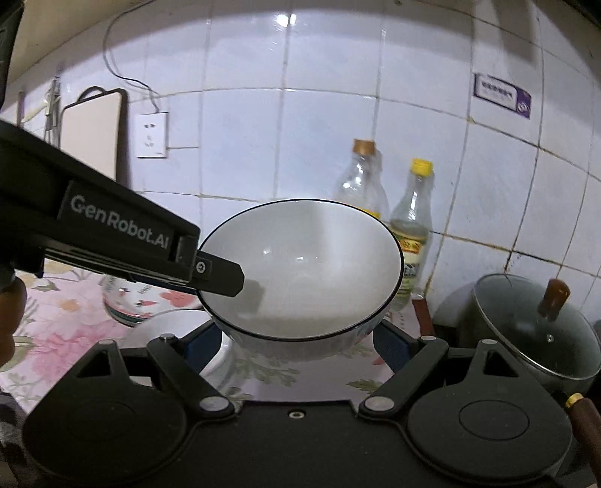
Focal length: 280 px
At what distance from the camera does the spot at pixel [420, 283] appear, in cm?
48.6 centimeters.
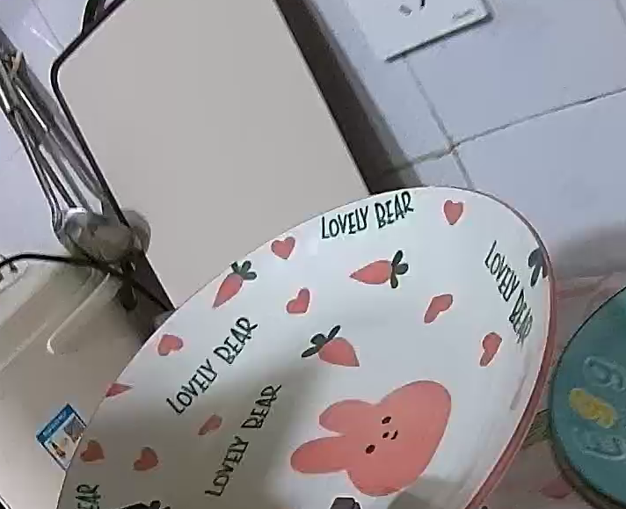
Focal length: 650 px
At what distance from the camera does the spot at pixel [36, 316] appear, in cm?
56.9 centimeters.
